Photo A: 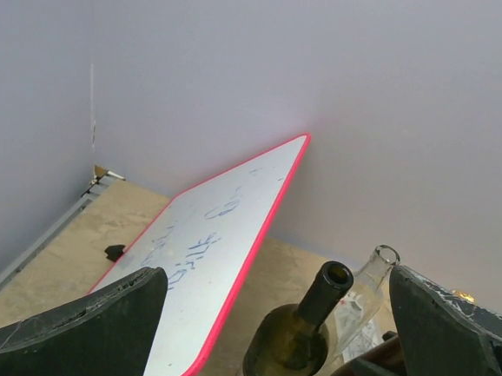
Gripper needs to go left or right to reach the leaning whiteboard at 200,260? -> left
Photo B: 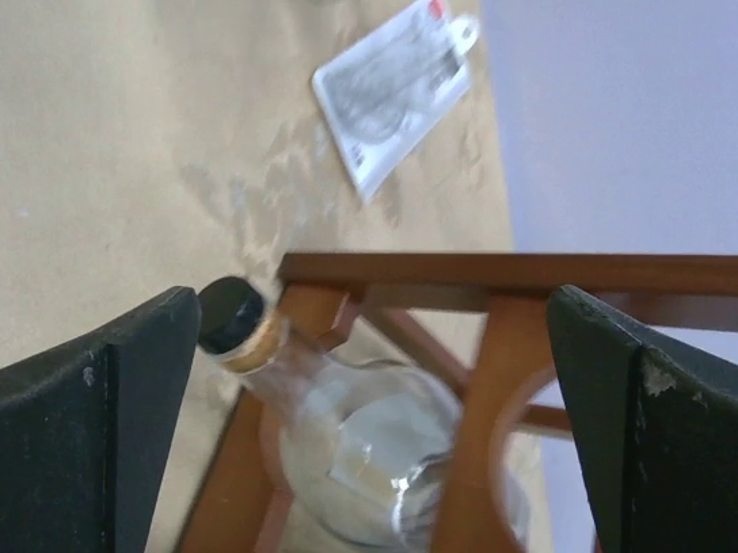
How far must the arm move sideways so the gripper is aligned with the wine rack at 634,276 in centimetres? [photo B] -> 9.1 right
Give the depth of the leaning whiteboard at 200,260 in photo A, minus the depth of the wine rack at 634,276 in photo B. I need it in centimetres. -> 17.3
